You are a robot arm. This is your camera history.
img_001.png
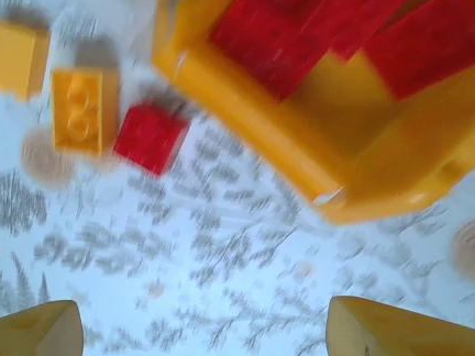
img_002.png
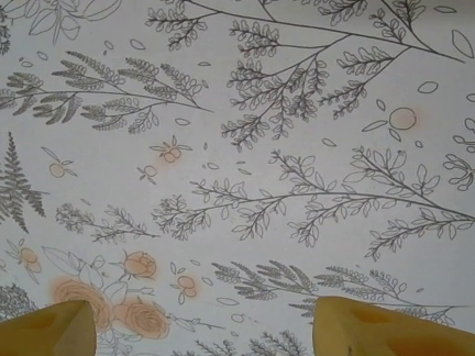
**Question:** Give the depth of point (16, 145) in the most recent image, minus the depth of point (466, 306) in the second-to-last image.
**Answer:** -3.3 cm.

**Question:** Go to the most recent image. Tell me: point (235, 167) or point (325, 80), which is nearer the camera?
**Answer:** Point (325, 80).

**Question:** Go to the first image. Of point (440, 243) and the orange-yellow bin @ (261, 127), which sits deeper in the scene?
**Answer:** Point (440, 243).

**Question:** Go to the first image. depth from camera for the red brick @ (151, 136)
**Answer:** Around 23.0 cm.

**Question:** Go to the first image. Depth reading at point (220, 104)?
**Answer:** Around 19.3 cm.

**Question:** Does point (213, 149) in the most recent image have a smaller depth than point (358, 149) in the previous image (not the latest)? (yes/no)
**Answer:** Yes.

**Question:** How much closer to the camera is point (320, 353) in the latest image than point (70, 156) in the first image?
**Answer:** 17.1 cm.

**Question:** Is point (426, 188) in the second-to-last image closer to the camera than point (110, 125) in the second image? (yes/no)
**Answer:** Yes.

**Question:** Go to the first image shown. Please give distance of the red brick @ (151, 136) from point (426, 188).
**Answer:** Around 13.7 cm.

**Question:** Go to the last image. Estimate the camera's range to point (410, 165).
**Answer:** Around 17.0 cm.

